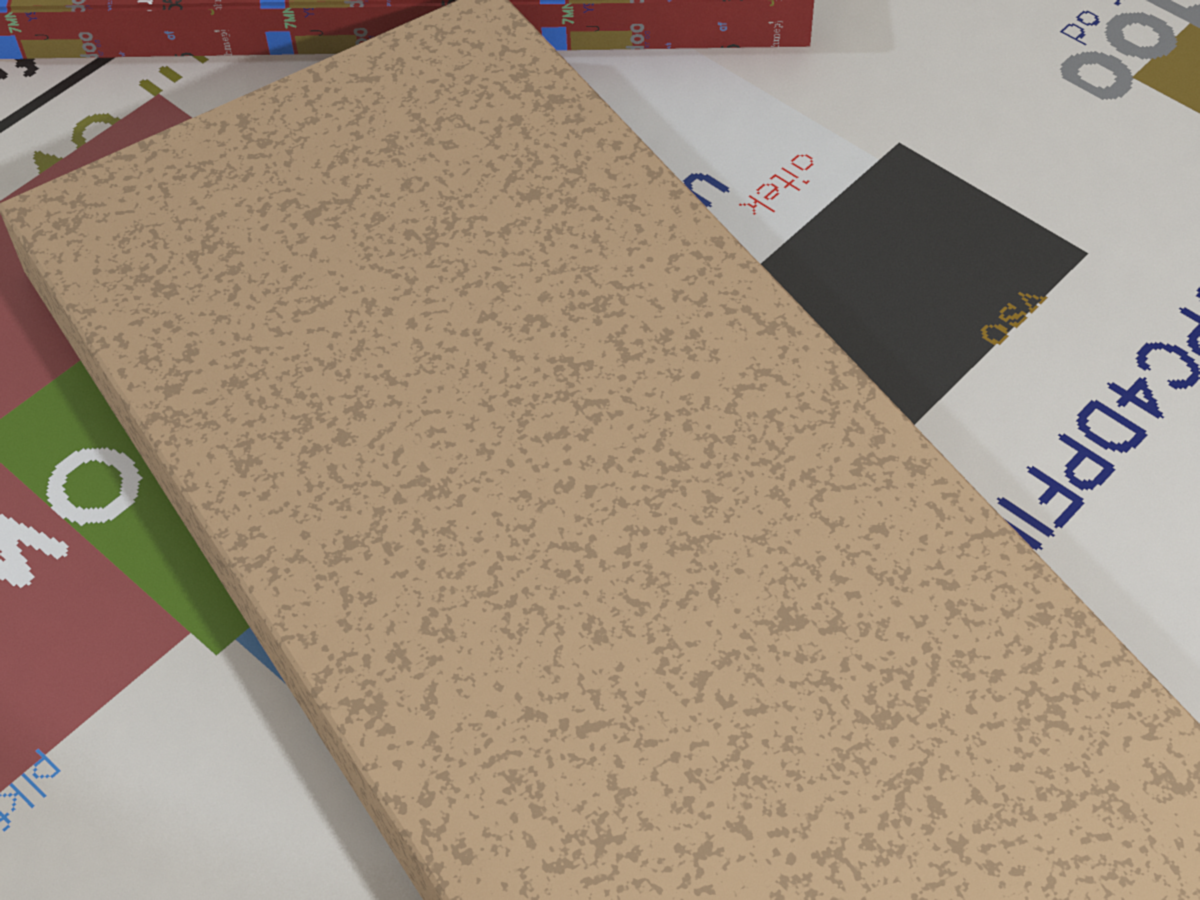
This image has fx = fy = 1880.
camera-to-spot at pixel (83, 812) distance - 32.7 cm
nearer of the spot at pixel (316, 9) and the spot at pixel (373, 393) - the spot at pixel (373, 393)
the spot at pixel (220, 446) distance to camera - 34.5 cm
